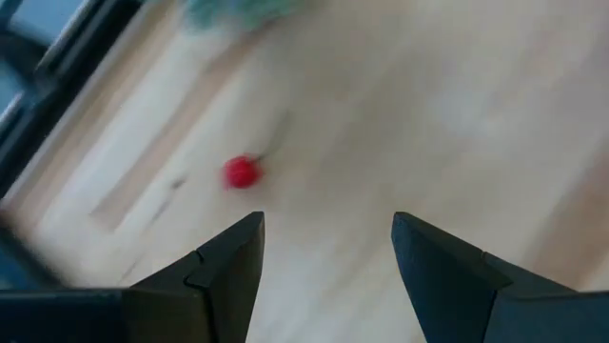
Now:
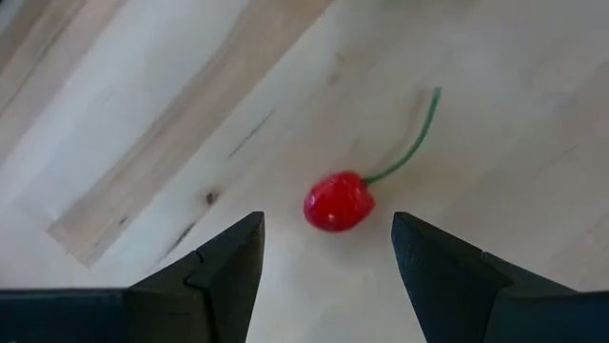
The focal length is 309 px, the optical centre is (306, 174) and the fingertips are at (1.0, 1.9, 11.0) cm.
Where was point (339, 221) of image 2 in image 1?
[243, 182]
